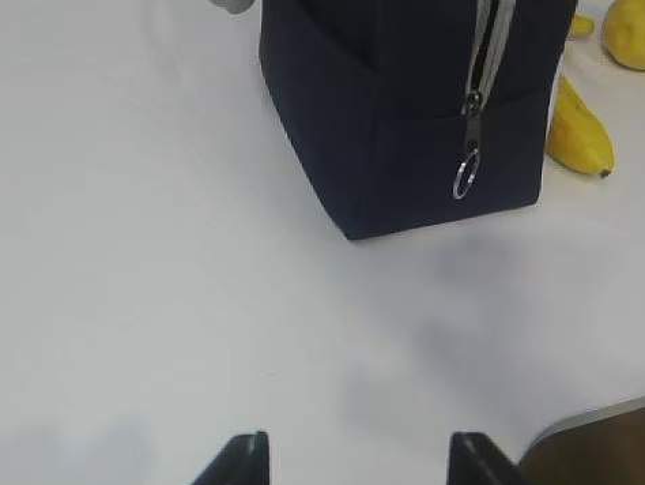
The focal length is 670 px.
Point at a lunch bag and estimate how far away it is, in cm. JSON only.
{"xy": [411, 102], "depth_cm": 36.1}
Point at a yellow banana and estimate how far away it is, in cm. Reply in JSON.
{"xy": [584, 26], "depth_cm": 56.4}
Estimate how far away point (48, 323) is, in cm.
38.3
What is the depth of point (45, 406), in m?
0.351
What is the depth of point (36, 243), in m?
0.419
